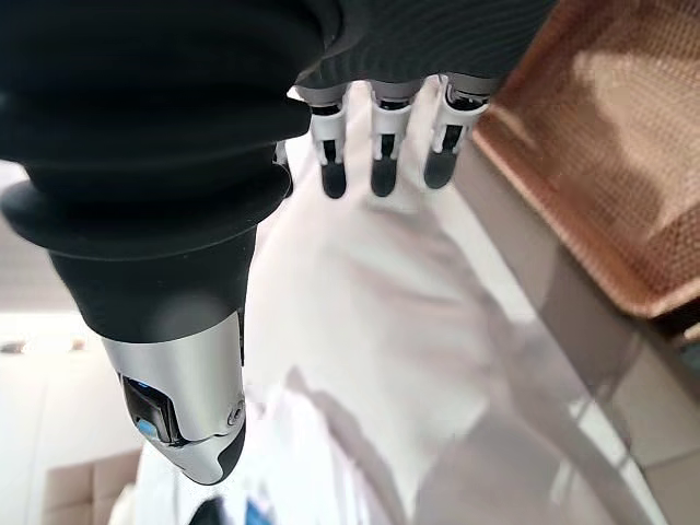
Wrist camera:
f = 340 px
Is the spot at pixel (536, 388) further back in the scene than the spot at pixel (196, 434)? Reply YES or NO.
YES
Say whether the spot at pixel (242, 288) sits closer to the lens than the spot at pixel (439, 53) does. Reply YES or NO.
YES
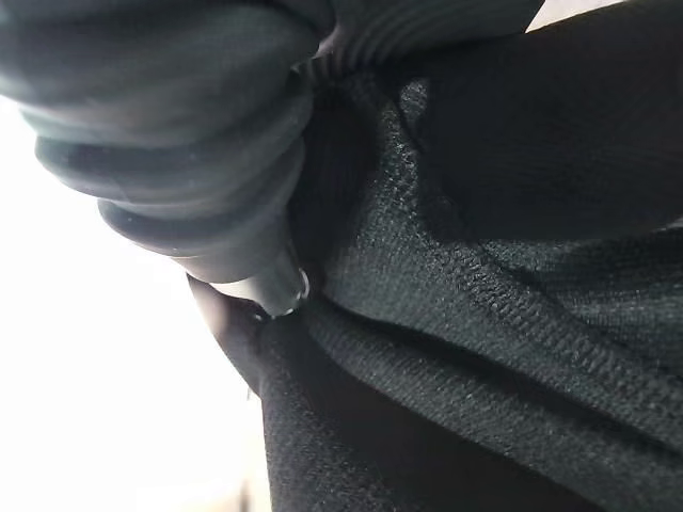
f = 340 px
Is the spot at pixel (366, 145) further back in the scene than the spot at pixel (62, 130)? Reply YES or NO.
YES
